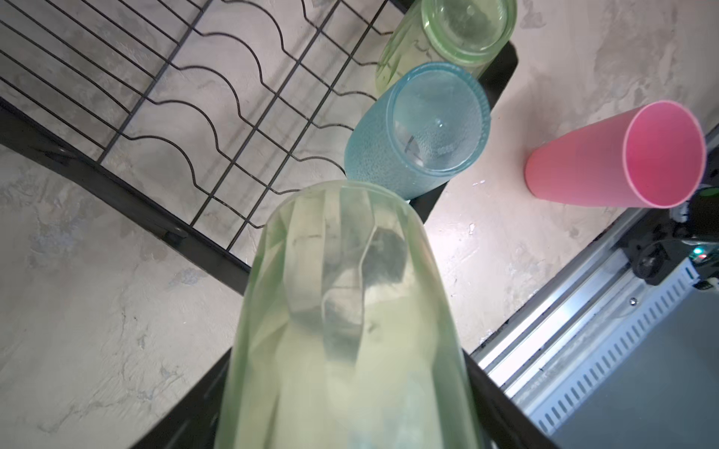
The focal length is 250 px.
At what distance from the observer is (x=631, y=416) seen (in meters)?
0.32

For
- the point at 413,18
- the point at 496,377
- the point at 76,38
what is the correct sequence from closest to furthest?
the point at 413,18, the point at 76,38, the point at 496,377

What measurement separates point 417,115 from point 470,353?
0.27m

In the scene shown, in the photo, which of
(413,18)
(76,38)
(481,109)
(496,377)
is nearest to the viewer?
(481,109)

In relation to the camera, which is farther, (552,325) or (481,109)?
(552,325)

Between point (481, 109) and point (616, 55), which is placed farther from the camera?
point (616, 55)

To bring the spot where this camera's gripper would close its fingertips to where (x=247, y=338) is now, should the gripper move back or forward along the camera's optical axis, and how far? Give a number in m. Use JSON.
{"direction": "back", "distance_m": 0.029}

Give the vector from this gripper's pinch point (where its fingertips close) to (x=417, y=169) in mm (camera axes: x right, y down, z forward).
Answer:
(40, -75, 41)

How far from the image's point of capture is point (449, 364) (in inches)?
2.62

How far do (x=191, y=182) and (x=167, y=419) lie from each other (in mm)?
221

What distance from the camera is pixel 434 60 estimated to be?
0.564 ft

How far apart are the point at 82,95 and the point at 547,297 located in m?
0.53

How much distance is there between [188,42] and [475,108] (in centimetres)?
24.0

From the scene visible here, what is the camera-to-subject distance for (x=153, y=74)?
22.0 centimetres

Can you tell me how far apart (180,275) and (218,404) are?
0.22 metres

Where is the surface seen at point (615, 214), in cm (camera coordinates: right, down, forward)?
(34.0, -0.2, 31.5)

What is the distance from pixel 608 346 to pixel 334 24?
0.47 meters

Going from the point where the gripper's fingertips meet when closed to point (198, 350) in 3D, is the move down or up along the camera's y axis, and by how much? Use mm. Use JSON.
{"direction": "down", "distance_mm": 74}

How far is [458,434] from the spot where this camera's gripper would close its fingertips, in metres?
0.04

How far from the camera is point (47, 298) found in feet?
0.76

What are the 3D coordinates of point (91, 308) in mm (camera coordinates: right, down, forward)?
(-239, 82, 237)

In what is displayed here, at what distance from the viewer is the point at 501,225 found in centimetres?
29.3

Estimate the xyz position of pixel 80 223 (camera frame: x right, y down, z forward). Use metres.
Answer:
(-0.246, 0.006, 0.233)

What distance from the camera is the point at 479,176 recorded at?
288 millimetres

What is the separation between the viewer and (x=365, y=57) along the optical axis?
0.24 metres

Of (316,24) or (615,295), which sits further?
(615,295)

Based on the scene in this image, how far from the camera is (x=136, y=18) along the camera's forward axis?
221 mm
